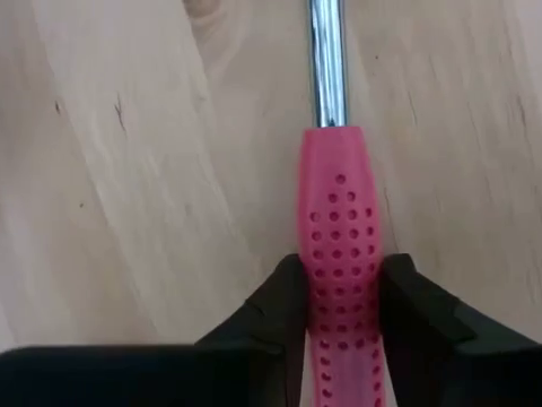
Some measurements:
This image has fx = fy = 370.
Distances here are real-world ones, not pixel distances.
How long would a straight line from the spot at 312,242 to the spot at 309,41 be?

5.2 cm

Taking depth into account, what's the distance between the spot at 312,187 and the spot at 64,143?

7.1 cm

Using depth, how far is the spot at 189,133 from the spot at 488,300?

9.4 cm

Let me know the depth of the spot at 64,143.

10.8 cm

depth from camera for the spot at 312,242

9.0 cm

